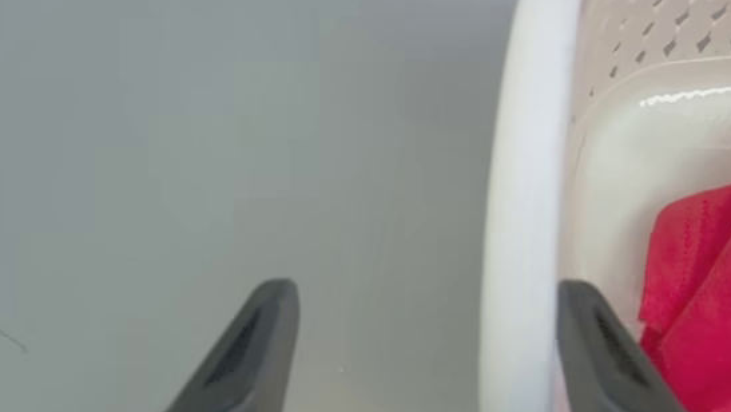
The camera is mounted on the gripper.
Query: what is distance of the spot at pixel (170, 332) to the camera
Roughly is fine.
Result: 28 cm
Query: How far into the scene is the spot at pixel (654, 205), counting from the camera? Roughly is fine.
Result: 21 cm
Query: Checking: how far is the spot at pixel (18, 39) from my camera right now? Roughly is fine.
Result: 31 cm
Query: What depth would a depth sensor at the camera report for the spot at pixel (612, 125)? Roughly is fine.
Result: 21 cm
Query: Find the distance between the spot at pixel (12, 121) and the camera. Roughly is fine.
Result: 30 cm
